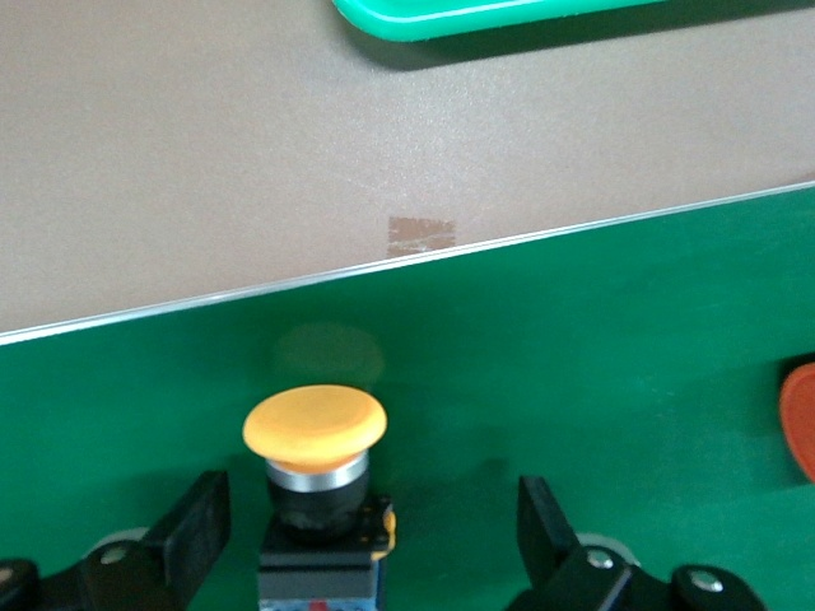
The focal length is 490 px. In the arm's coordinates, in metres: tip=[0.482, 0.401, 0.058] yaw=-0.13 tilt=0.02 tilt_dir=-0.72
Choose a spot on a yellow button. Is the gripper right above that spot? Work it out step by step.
Yellow button: at (317, 458)
Going straight down, the gripper lands at: (378, 487)
Gap right in the picture ~ -0.014 m
Gap up in the picture ~ 0.023 m
Picture right, in the arm's axes = (cos(yaw), sin(yaw)) = (cos(-0.13), sin(-0.13)) = (0.992, -0.130)
Picture up, in the arm's axes = (-sin(yaw), cos(yaw)) = (0.130, 0.992)
Move = gap right * picture right + gap up * picture up = -0.014 * (0.992, -0.130) + 0.023 * (0.130, 0.992) = (-0.011, 0.025) m
Goal = tip + move = (0.482, 0.401) + (-0.011, 0.025) = (0.471, 0.426) m
Distance to move = sqrt((-0.011)**2 + 0.025**2) = 0.027 m
Lined up (within 0.02 m)? 0.027 >= 0.02, so no
